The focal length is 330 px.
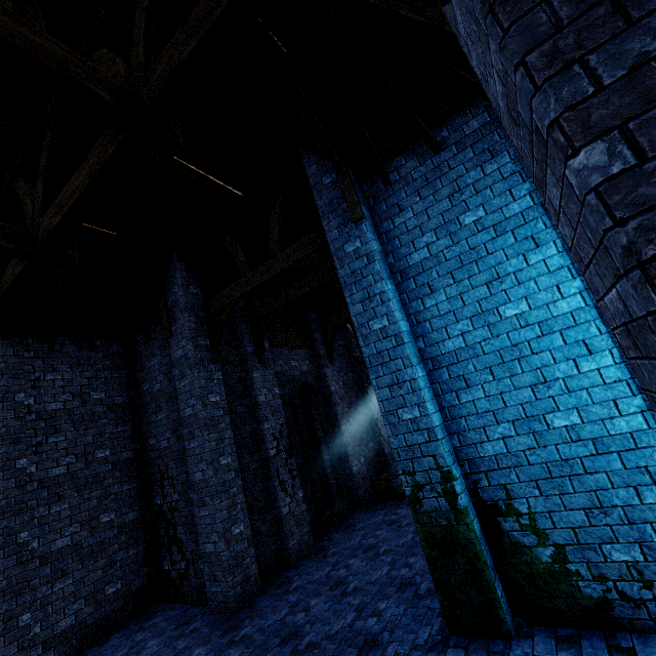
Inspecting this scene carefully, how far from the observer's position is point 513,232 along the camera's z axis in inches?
185

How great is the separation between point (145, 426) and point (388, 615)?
768cm

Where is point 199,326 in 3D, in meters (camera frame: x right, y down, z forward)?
(-3.36, -0.04, 8.55)

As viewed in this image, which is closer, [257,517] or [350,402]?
[257,517]

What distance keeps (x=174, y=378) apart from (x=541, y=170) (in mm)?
8993

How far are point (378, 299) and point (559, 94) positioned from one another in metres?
3.98

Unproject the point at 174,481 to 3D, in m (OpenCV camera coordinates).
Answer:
(-3.95, 3.95, 8.45)

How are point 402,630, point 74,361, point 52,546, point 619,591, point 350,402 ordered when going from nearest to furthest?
point 619,591
point 402,630
point 52,546
point 74,361
point 350,402

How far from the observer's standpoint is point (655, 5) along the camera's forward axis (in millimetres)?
1356

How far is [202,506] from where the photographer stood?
24.2 ft

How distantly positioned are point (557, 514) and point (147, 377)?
9823 millimetres

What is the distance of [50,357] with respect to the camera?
334 inches

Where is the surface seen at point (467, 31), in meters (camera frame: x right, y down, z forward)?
(0.99, -2.09, 2.31)

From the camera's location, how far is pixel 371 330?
5.46m

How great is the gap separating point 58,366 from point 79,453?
231 cm

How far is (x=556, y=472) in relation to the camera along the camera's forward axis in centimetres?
421

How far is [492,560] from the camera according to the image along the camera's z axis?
4.51 m

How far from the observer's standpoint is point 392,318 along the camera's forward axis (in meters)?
5.29

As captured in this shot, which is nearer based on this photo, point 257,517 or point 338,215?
point 338,215

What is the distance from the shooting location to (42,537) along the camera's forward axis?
23.5 ft

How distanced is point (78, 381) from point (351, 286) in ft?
26.2

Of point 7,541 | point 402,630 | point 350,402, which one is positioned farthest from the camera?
point 350,402

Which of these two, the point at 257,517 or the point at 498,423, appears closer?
the point at 498,423
